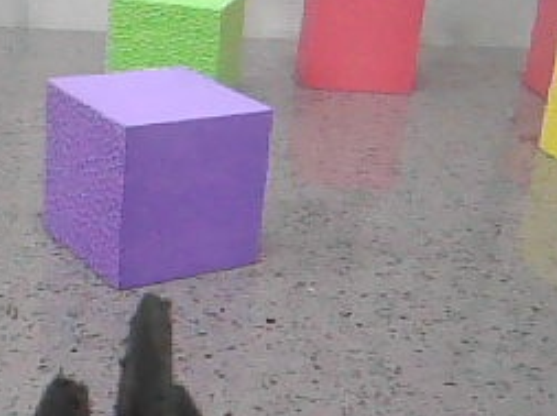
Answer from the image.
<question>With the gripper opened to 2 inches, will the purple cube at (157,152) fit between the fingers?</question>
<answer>No.</answer>
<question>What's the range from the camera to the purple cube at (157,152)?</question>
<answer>Approx. 14.0 inches.</answer>
